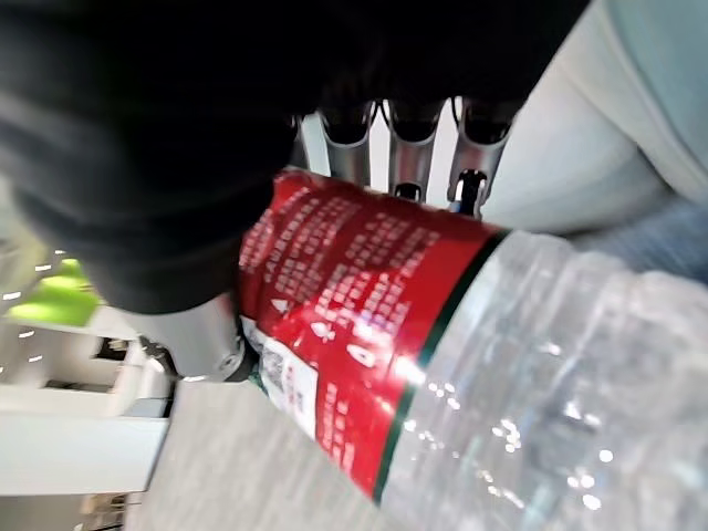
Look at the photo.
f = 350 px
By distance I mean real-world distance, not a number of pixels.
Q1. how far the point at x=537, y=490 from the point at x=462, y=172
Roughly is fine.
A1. 11 centimeters

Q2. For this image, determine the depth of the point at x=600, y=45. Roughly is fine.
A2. 23 centimeters

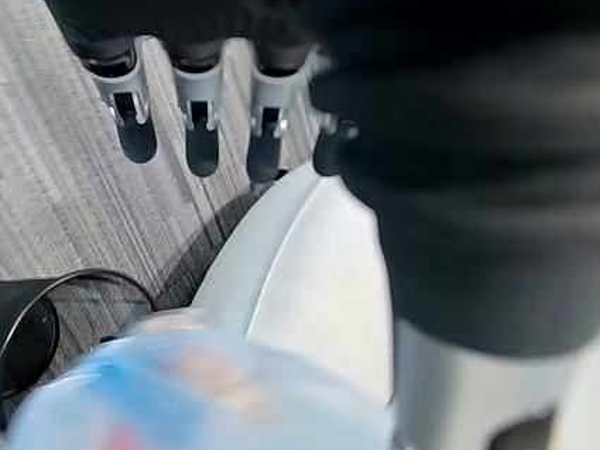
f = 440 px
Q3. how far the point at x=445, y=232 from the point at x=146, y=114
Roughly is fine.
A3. 14 centimeters

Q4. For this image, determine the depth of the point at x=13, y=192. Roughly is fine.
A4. 61 centimeters

